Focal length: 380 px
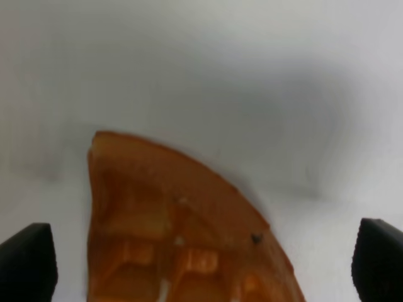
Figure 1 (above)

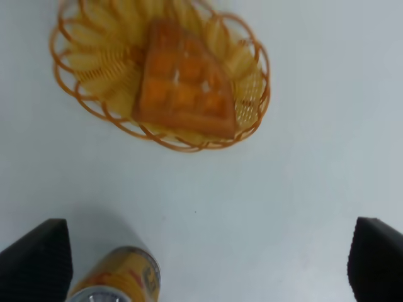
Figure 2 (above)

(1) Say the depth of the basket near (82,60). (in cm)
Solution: Somewhere near 34.3 centimetres.
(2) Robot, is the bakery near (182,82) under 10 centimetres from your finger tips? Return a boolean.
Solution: false
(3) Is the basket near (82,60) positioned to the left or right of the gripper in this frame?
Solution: Left, judging by the image.
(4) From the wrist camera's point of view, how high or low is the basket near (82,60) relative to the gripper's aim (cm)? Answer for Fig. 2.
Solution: 1.6 centimetres up relative to the gripper axis.
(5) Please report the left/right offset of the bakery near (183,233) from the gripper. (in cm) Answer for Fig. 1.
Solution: Something like 0.8 centimetres to the left.
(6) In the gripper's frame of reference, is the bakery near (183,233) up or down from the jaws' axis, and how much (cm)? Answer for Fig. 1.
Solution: Jog 0.5 centimetres up.
